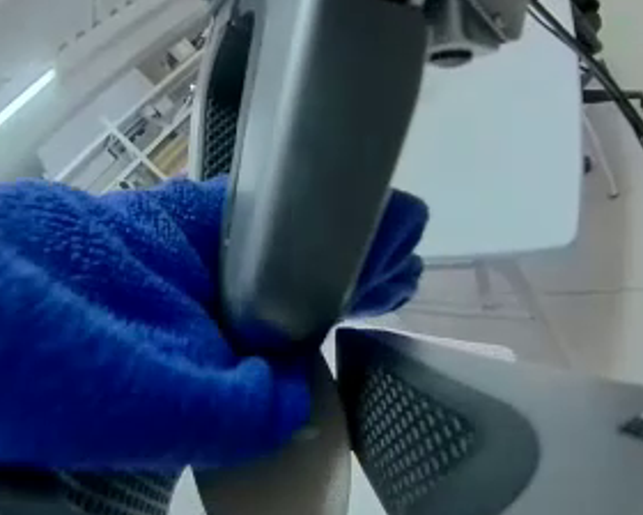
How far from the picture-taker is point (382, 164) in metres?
0.08

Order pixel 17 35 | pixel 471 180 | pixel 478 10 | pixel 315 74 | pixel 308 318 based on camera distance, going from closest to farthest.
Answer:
pixel 315 74 < pixel 308 318 < pixel 478 10 < pixel 471 180 < pixel 17 35

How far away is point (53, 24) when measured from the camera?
196.1 centimetres

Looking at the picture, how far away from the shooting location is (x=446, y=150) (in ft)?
2.11

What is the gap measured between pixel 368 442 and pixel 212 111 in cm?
12.2

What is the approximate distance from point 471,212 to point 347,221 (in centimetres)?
49.7

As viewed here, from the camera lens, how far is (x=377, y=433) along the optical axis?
91 millimetres

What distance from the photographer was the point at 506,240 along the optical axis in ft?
1.48

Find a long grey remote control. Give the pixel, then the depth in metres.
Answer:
(315, 139), 0.069 metres

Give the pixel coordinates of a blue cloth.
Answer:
(93, 323)

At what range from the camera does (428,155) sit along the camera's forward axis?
2.234 ft

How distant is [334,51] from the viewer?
6.3 centimetres

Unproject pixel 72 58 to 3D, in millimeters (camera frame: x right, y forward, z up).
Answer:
(-2421, 2452, 1853)

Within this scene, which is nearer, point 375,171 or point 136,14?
point 375,171

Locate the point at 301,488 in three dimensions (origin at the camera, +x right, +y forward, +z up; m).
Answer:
(-0.003, 0.078, -0.054)

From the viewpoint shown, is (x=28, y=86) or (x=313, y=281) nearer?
(x=313, y=281)

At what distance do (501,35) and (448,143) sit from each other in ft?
1.91

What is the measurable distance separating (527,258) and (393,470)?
1.401 ft

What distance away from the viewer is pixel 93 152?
270.9cm
